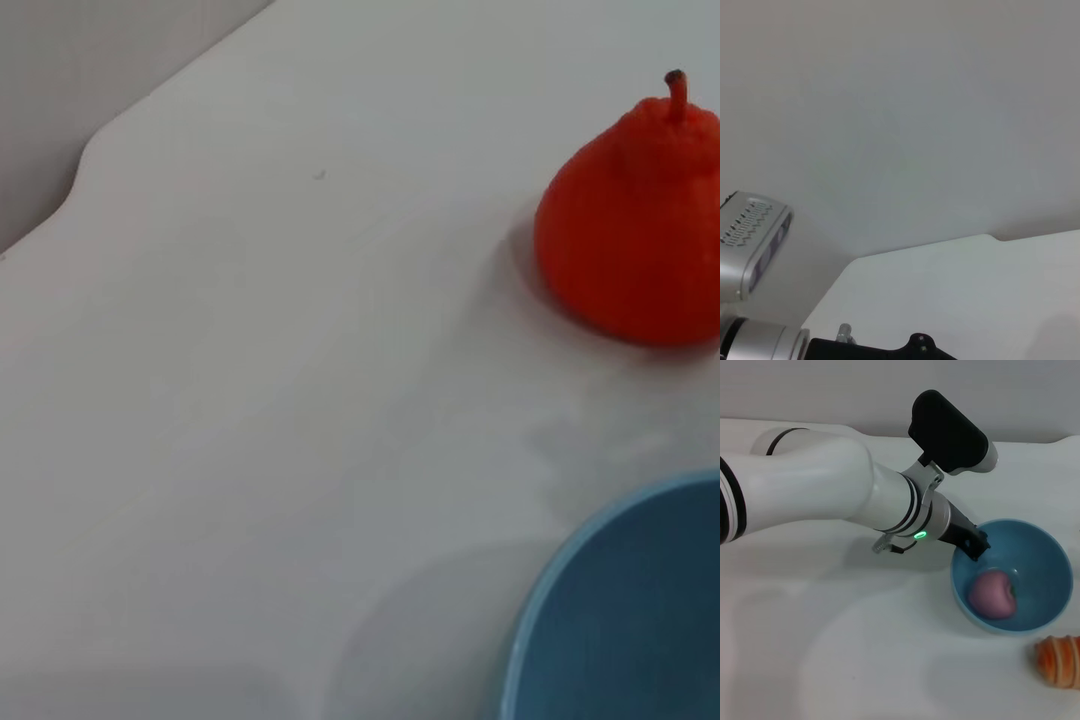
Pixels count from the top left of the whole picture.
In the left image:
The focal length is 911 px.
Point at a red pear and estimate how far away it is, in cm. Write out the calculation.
Position in the image: (636, 225)
Edges: (630, 112), (630, 343)
Apparent span = 343 − 112 = 231 px
Physical span ≈ 8.0 cm
Depth = focal length × physical span / apparent span = 911 × 8.0 / 231 = 31.5 cm
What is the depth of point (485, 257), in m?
0.36
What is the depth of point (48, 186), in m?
0.41
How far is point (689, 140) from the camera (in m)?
0.30
